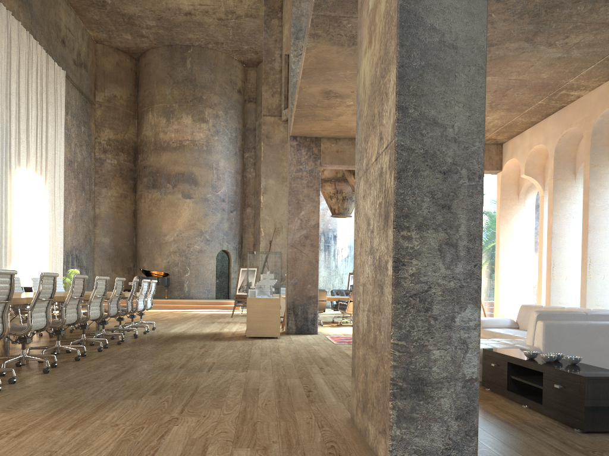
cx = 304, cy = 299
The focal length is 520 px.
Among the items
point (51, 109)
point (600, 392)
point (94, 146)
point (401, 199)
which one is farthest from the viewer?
point (94, 146)

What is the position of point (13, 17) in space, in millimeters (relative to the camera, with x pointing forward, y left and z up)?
(15155, 8441, 8163)

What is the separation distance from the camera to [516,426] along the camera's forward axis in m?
3.49

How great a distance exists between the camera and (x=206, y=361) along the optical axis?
6.27 m

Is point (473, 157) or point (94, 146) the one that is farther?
point (94, 146)

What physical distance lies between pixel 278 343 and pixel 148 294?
3.47m

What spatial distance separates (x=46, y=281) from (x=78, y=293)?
106 centimetres

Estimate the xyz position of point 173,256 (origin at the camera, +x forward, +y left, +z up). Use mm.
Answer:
(23215, 5798, 1858)

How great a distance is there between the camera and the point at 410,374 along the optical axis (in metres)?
2.54

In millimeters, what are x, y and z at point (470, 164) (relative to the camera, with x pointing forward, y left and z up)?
(2540, -808, 651)

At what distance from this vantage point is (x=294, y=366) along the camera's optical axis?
236 inches

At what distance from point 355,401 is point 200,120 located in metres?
22.1

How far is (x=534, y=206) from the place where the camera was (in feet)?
99.2

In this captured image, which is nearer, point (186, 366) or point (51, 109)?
point (186, 366)

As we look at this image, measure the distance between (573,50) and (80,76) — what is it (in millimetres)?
20151

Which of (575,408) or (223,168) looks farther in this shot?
(223,168)

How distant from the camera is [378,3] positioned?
2932mm

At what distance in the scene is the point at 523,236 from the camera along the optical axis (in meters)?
10.6

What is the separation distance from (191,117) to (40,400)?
21246mm

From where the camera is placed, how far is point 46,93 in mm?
17511

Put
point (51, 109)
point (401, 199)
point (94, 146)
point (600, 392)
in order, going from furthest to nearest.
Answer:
point (94, 146), point (51, 109), point (600, 392), point (401, 199)

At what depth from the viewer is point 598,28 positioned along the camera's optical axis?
5.81m

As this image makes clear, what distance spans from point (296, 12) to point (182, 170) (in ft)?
46.1
